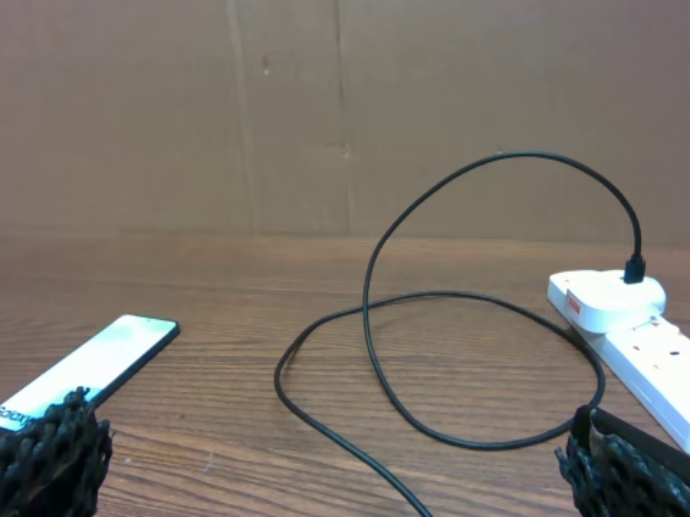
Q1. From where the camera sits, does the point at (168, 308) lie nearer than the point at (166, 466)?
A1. No.

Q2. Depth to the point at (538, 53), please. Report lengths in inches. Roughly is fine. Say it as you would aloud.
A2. Twenty inches.

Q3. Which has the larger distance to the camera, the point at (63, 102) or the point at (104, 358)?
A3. The point at (63, 102).

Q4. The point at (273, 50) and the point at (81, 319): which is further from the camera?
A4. The point at (273, 50).

